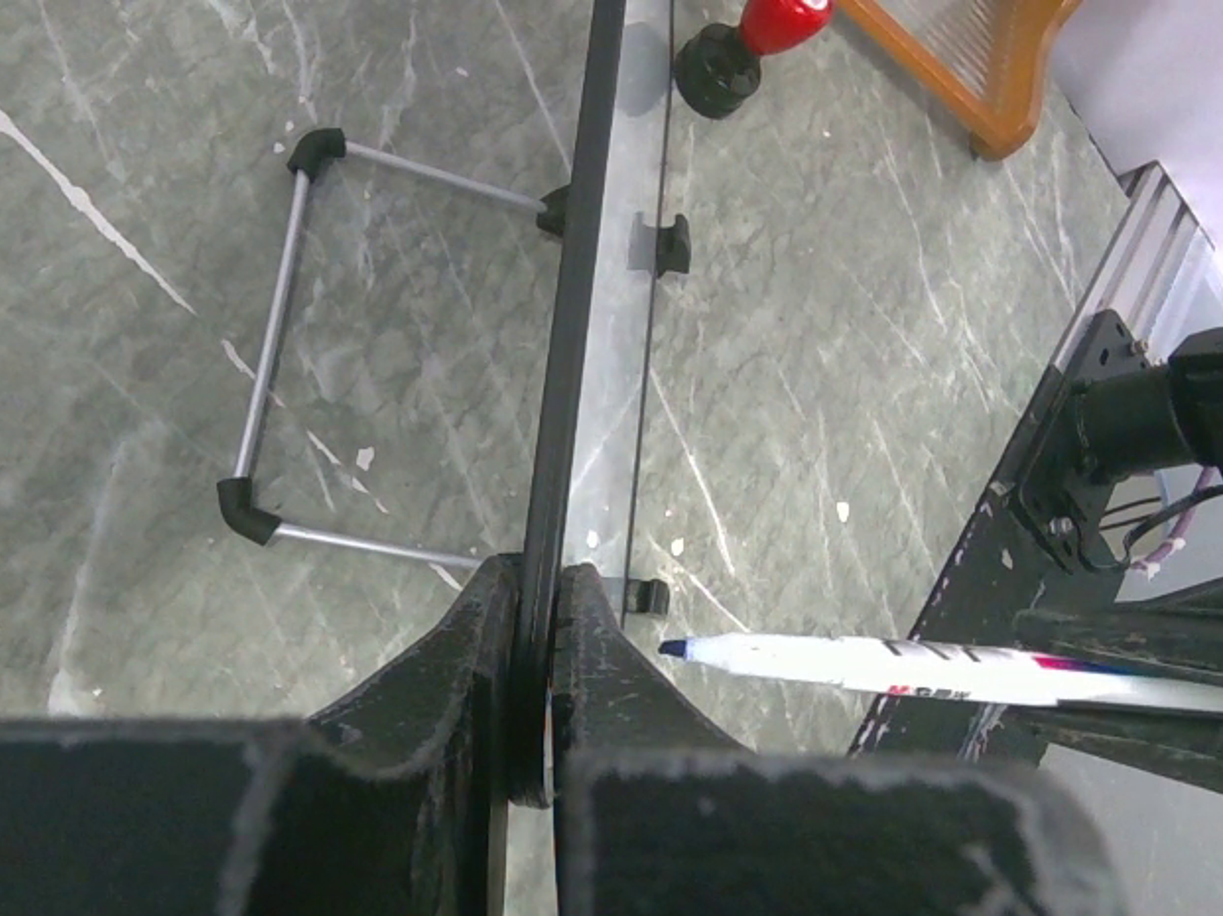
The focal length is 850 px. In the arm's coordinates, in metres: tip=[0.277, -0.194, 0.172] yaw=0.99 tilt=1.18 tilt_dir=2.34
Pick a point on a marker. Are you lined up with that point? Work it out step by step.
Marker: pixel (901, 668)
Spot straight below the gripper: (321, 627)
Offset right in the picture ~ 0.061 m
Offset up in the picture ~ -0.014 m
Picture right, in the arm's axes = (cos(yaw), sin(yaw)) = (cos(0.99), sin(0.99)) = (0.549, 0.836)
Picture up, in the arm's axes = (-sin(yaw), cos(yaw)) = (-0.836, 0.549)
Move = offset right * picture right + offset up * picture up = 0.061 * (0.549, 0.836) + (-0.014) * (-0.836, 0.549) = (0.045, 0.043) m
New position = tip + move = (0.277, -0.194) + (0.045, 0.043) = (0.322, -0.151) m
Length of the move = sqrt(0.045**2 + 0.043**2) = 0.062 m
Lined up (within 0.02 m)? 0.062 >= 0.02, so no
